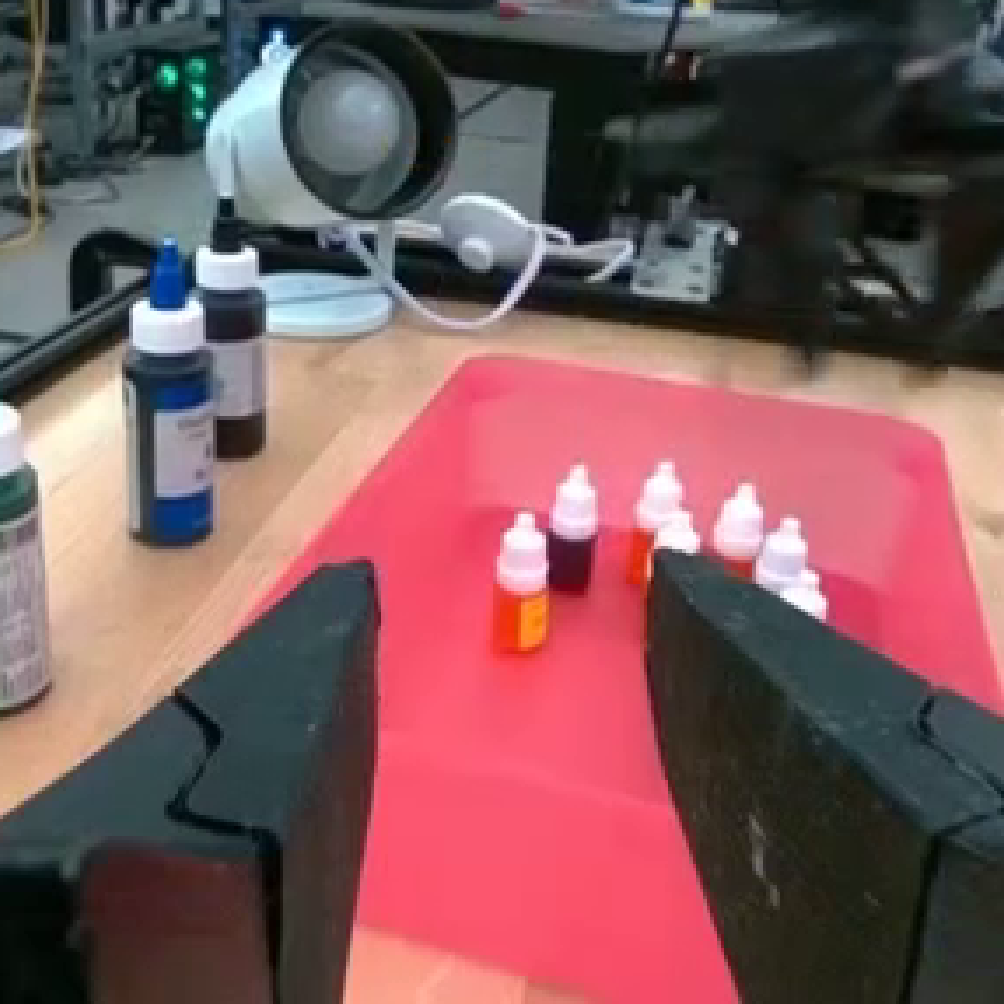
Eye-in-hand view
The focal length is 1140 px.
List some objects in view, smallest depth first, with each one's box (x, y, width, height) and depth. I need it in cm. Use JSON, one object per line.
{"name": "red mat", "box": [273, 357, 728, 647], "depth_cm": 25.7}
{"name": "small orange bottle", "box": [493, 511, 56, 143], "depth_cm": 38.1}
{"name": "small dropper bottle", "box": [710, 483, 56, 94], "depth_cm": 41.1}
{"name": "small dropper bottle", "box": [546, 465, 52, 130], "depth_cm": 42.0}
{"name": "blue paint bottle", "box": [122, 238, 95, 308], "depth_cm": 42.1}
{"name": "small orange bottle", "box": [626, 462, 60, 126], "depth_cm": 42.8}
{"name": "black paint bottle", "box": [196, 199, 73, 259], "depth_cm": 49.0}

